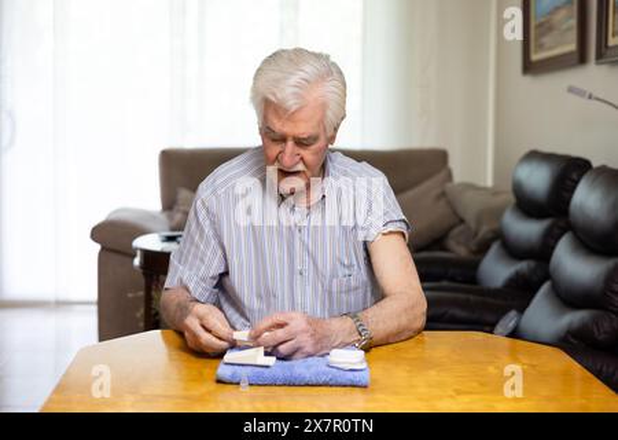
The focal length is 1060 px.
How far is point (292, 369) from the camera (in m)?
1.585
